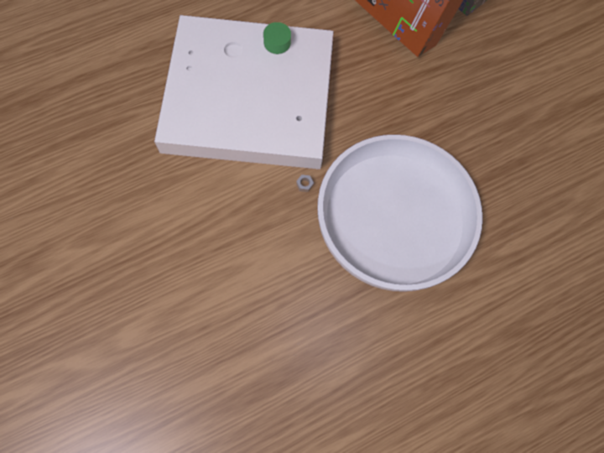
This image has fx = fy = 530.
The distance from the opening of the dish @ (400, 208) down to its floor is 2 cm.
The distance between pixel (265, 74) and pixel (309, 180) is 10 cm.
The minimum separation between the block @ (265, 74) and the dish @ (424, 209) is 1 cm.
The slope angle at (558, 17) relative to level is 0°.
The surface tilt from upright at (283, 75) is 90°.
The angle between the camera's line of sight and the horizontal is 72°.
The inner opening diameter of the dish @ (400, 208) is 13 cm.
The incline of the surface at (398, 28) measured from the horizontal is 75°.
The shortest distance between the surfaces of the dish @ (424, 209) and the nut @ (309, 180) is 1 cm.
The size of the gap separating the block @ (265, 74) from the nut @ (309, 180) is 1 cm.
